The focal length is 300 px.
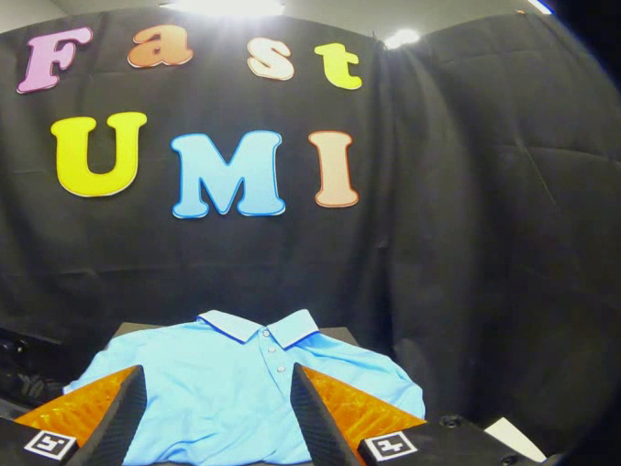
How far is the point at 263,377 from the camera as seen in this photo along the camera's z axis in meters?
0.283

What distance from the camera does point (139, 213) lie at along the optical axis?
2.585ft

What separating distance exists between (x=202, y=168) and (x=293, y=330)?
2.240 feet

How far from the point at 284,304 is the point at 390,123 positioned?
85.0 centimetres

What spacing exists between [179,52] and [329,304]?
44.91 inches

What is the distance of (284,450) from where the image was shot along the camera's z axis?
0.586 ft

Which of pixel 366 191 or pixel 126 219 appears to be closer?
pixel 126 219

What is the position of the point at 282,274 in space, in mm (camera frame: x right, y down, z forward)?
(-91, 157, 964)

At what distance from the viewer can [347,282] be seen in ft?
3.462

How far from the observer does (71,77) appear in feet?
1.928

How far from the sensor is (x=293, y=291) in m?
0.988

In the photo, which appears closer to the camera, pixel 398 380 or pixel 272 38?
pixel 398 380

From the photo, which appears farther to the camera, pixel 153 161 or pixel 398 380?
pixel 153 161

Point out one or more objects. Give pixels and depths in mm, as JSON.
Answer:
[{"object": "dark hinged lid", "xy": [3, 342], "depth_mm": 229}]

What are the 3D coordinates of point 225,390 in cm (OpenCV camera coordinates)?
(-7.5, 18.1, 24.7)

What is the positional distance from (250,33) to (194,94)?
371mm

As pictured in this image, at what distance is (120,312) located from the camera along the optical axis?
77.9 cm

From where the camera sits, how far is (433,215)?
3.037 feet
